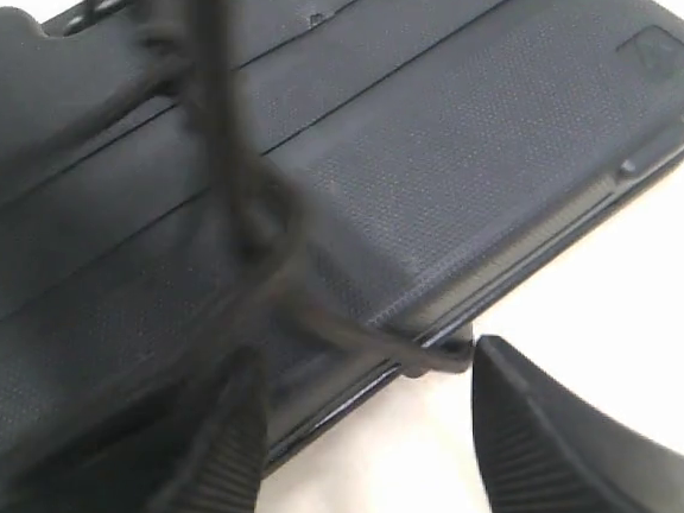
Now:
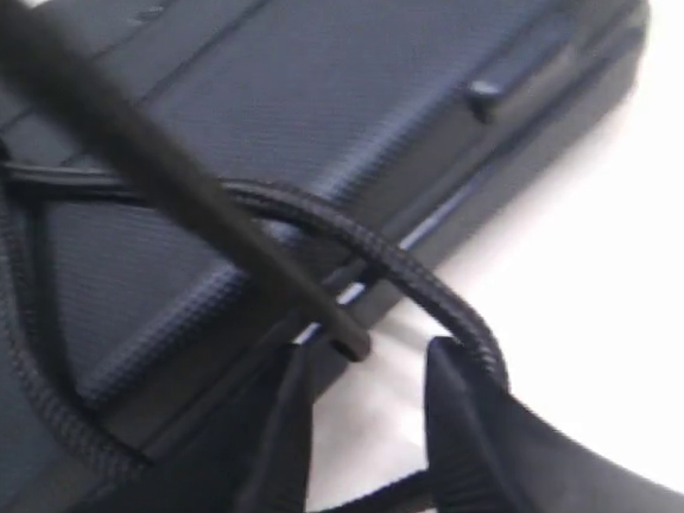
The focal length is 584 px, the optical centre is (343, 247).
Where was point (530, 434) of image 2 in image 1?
on the gripper
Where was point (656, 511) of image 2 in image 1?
on the gripper
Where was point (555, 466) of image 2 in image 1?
on the gripper
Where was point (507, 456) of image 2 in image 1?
on the gripper
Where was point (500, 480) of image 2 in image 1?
on the gripper
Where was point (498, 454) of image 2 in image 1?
on the gripper
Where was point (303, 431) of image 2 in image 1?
on the gripper
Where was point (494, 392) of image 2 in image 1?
on the gripper
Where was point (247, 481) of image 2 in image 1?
on the gripper
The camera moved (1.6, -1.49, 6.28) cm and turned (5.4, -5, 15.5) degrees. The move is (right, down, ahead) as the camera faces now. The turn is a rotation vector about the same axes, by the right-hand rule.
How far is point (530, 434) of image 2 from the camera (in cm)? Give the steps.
Match in image 1: it moves with the camera, so can't triangulate
Depth ~ 7.8 cm
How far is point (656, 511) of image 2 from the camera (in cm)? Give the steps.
Match in image 1: it moves with the camera, so can't triangulate
Depth ~ 5.7 cm
